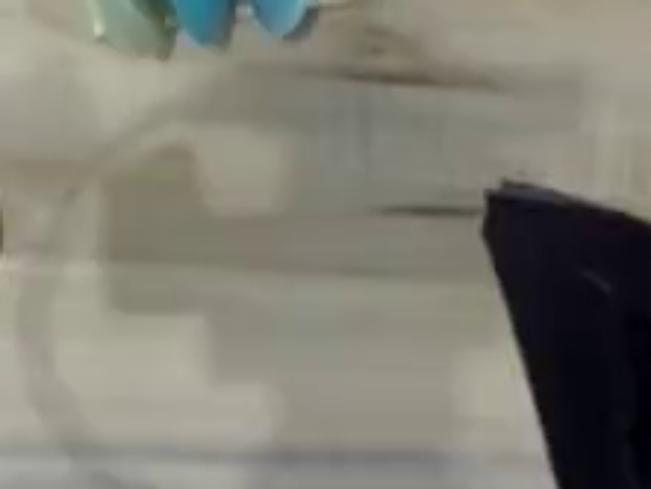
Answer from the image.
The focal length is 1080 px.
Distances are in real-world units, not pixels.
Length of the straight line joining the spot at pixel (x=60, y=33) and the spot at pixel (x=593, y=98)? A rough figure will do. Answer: Roughly 25 cm
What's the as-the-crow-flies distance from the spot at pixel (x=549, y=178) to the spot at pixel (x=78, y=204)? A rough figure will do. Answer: Roughly 22 cm
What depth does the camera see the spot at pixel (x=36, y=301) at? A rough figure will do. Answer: Roughly 47 cm
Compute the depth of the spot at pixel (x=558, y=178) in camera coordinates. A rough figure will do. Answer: Roughly 52 cm
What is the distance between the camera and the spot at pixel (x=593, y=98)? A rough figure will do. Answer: Roughly 52 cm
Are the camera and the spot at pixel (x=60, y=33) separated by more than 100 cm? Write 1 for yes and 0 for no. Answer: 0
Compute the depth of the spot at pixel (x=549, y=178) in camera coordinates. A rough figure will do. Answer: Roughly 52 cm
